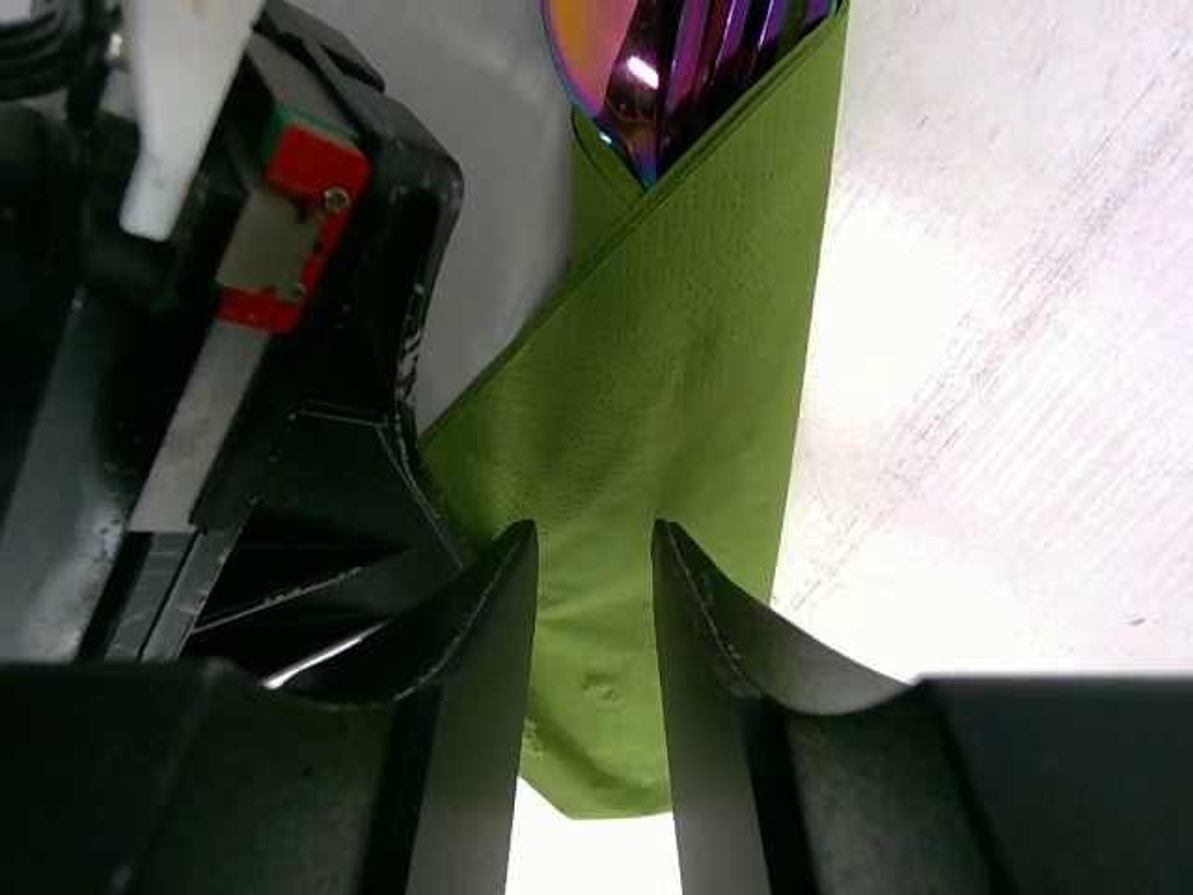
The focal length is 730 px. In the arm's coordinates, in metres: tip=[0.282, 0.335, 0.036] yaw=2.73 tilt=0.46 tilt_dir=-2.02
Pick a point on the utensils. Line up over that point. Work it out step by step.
Utensils: pixel (662, 66)
Going straight down, the gripper lands at: (591, 504)
Offset right in the picture ≈ 0.014 m
Offset up in the picture ≈ 0.089 m
Picture right, in the arm's axes = (cos(yaw), sin(yaw)) = (cos(2.73), sin(2.73)) = (-0.916, 0.400)
Picture up, in the arm's axes = (-sin(yaw), cos(yaw)) = (-0.400, -0.916)
Move = offset right × picture right + offset up × picture up = 0.014 × (-0.916, 0.400) + 0.089 × (-0.400, -0.916) = (-0.048, -0.076) m
New position = tip + move = (0.282, 0.335) + (-0.048, -0.076) = (0.234, 0.259) m
Distance to move = √((-0.048)² + (-0.076)²) = 0.090 m
Lined up already (within 0.02 m)? 0.090 ≥ 0.02, so no
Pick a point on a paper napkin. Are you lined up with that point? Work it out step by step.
Paper napkin: pixel (690, 355)
Going straight down, the gripper lands at: (591, 504)
Offset right in the picture ≈ 0.021 m
Offset up in the picture ≈ 0.035 m
Picture right, in the arm's axes = (cos(yaw), sin(yaw)) = (cos(2.73), sin(2.73)) = (-0.916, 0.400)
Picture up, in the arm's axes = (-sin(yaw), cos(yaw)) = (-0.400, -0.916)
Move = offset right × picture right + offset up × picture up = 0.021 × (-0.916, 0.400) + 0.035 × (-0.400, -0.916) = (-0.033, -0.024) m
New position = tip + move = (0.282, 0.335) + (-0.033, -0.024) = (0.249, 0.311) m
Distance to move = √((-0.033)² + (-0.024)²) = 0.041 m
Lined up (within 0.02 m)? 0.041 ≥ 0.02, so no
